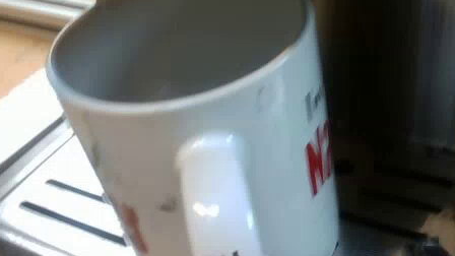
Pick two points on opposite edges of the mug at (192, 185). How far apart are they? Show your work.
Real size: about 7.4 cm
Edge pixels: (121, 222), (326, 118)
Size in the image = sqrt((326 - 121)^2 + (222 - 118)^2) = 230 px
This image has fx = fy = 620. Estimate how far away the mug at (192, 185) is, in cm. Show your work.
Depth = focal length * real size / size in the image = 620 * 7.4 / 230 = 19.9 cm
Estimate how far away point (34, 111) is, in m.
0.36
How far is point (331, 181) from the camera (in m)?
0.23
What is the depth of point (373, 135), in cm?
29.8
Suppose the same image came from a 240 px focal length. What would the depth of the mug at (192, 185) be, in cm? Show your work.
Depth = focal length * real size / size in the image = 240 * 7.4 / 230 = 7.7 cm
